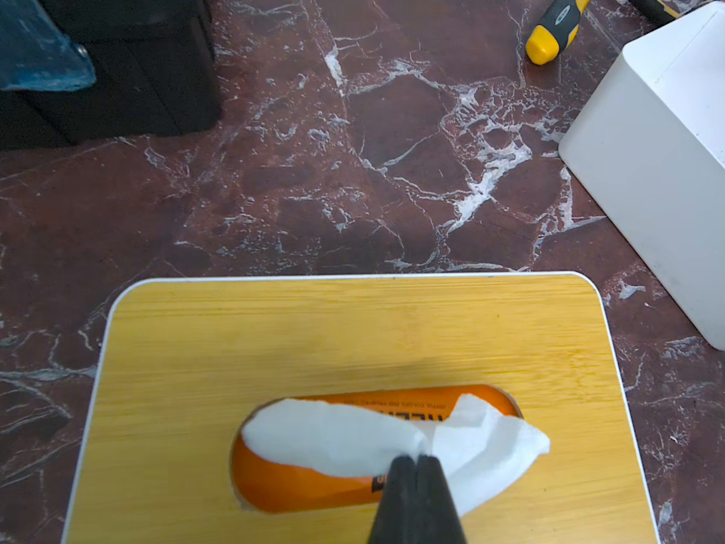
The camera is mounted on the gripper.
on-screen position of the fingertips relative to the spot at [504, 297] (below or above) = Below.
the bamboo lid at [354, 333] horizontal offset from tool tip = Left: 2.5 cm.
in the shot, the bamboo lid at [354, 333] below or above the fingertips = Above.
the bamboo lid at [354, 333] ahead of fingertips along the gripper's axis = 6.3 cm.
